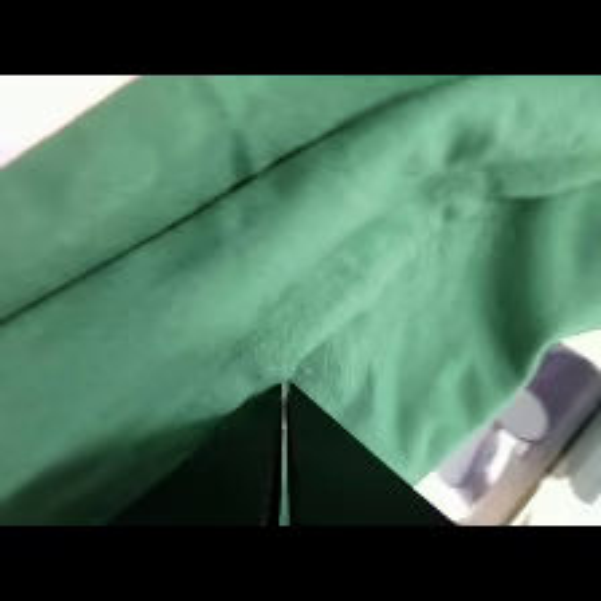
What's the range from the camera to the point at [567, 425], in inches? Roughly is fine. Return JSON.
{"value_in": 13}
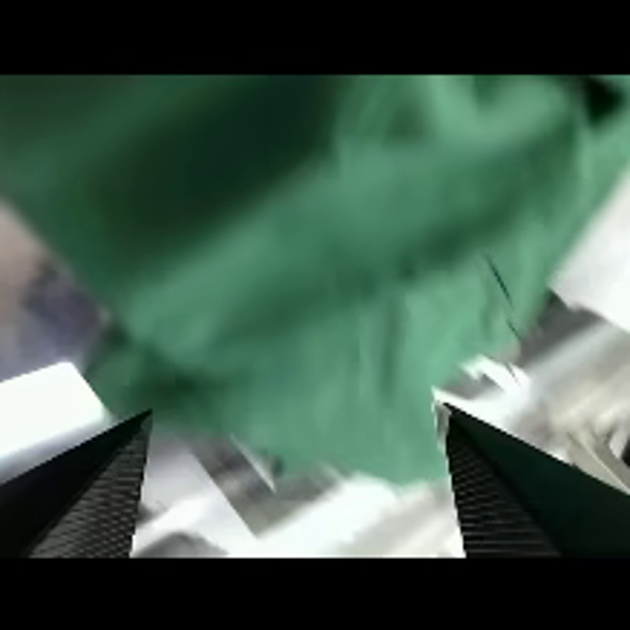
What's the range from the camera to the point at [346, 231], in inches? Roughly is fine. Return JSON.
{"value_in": 11}
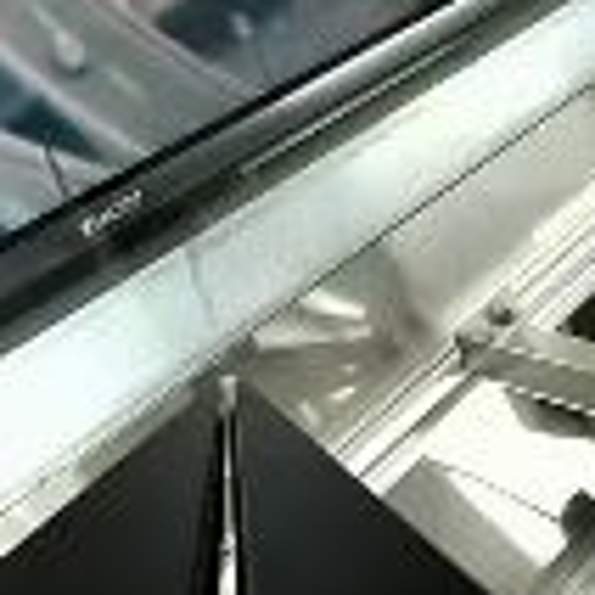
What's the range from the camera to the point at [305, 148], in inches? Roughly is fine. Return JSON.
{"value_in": 20}
